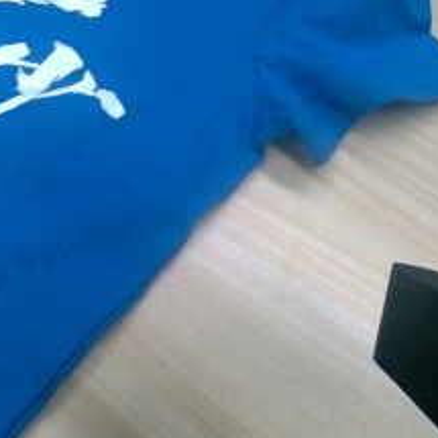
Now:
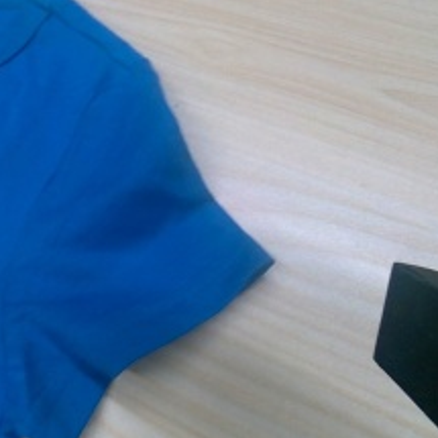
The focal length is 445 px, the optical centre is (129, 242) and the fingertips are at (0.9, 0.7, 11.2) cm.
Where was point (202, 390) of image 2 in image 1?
[422, 157]
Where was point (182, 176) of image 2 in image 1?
out of view
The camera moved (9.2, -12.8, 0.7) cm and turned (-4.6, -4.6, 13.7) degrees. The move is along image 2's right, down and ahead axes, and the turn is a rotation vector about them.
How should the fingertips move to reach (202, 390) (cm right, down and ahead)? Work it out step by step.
In image 1: (422, 157)
Lens distortion: small
Without the rotation = (422, 157) rotated by (4.6, 4.6, -13.7) degrees = (448, 36)
Shift in y = 36 - 390 = -354 px
Pixels from centre = 36 - 242 = -206 px
Depth = (focal length · move down - pixels from centre · move ahead) / shift = (445 · (-12.8) - (-206) · 0.7) / (-354) = (-5696 - (-144.2)) / (-354) = -5551.8 / (-354) = 15.7 cm
Right of the camera = (x - centre x) · depth / focal length = (202 - 129) · 15.7 / 445 = 2.6 cm
Down from the camera = (y - centre y) · depth / focal length = (390 - 242) · 15.7 / 445 = 5.2 cm
From the fingertips = (right, down, depth) - fingertips = (2.6, 5.2, 15.7) - (0.9, 0.7, 11.2) = (1.7, 4.5, 4.5) cm
Between the fingers? no
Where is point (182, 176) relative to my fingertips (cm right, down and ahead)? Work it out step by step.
In image 1: out of view, so can't triangulate
Depth ≈ 16.9 cm
Right of the camera = (x - centre x) · depth / focal length = (182 - 129) · 16.9 / 445 = 2.0 cm
Down from the camera = (y - centre y) · depth / focal length = (176 - 242) · 16.9 / 445 = -2.5 cm
From the fingertips = (right, down, depth) - fingertips = (2.0, -2.5, 16.9) - (0.9, 0.7, 11.2) = (1.1, -3.2, 5.7) cm
Between the fingers? no
